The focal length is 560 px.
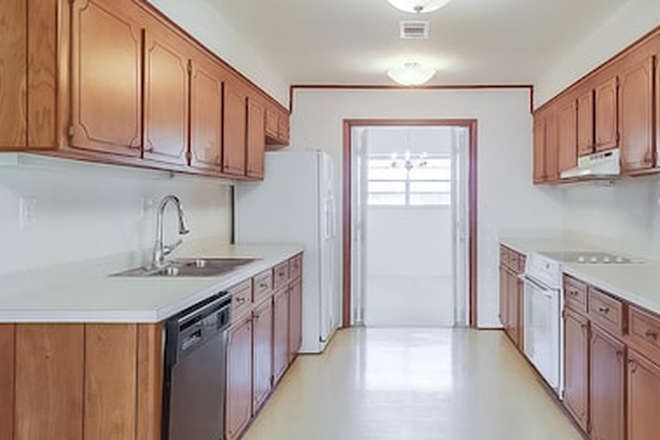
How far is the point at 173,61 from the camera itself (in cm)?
278

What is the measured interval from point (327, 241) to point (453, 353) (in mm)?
1400

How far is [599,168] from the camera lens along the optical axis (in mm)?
3084

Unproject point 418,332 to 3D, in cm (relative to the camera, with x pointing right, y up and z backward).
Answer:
(84, -105, -525)

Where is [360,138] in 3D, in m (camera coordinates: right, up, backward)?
(0.32, 0.81, -5.58)

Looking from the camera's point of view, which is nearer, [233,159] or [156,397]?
[156,397]

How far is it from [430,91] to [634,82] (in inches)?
106

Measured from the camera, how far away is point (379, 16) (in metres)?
3.42

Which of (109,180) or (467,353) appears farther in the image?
(467,353)

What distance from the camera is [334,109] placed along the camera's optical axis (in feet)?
17.9

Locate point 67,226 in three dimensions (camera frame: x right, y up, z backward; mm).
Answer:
(-1091, -22, -2548)

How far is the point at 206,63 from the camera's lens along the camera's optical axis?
3.23m

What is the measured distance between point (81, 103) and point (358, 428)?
83.7 inches

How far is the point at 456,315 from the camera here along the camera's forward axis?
18.0ft

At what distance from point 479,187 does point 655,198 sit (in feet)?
7.31

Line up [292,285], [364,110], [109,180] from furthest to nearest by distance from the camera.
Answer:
[364,110], [292,285], [109,180]

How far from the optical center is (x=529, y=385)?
367cm

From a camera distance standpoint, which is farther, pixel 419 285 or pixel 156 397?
pixel 419 285

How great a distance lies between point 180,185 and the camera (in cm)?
375

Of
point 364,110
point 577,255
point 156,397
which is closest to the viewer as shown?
point 156,397

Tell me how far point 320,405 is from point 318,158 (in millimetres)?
1995

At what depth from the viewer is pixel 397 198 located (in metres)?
9.18

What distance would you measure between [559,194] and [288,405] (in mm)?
3203
